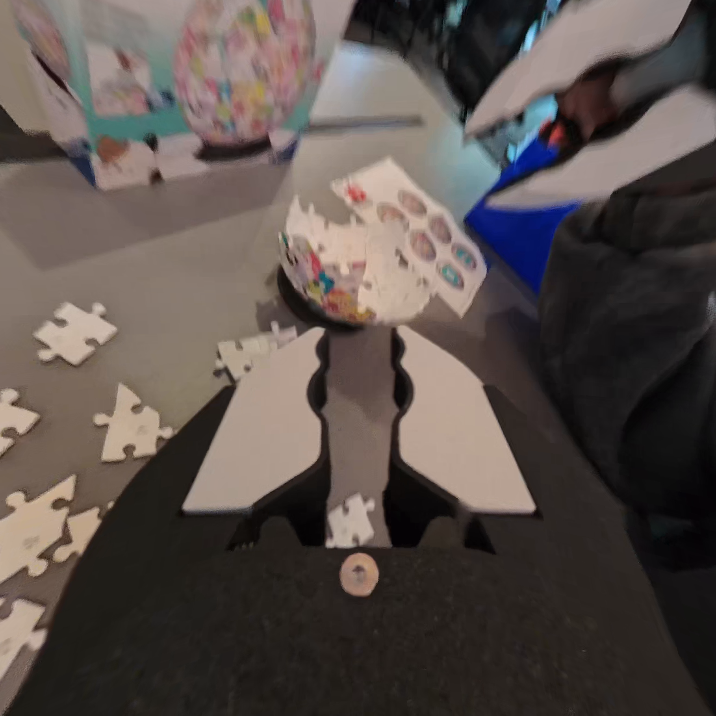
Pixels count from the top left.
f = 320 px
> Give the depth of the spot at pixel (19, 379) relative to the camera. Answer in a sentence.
The photo places the spot at pixel (19, 379) at a depth of 0.164 meters.
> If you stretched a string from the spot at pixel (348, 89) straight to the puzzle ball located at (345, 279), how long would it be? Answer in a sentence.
The distance from the spot at pixel (348, 89) to the puzzle ball located at (345, 279) is 0.457 meters.
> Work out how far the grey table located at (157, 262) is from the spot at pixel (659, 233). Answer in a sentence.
The vector from the grey table located at (157, 262) to the spot at pixel (659, 233) has a length of 0.362 meters.
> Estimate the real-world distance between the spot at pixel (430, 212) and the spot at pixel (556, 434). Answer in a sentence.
The estimated distance from the spot at pixel (556, 434) to the spot at pixel (430, 212) is 0.323 meters.
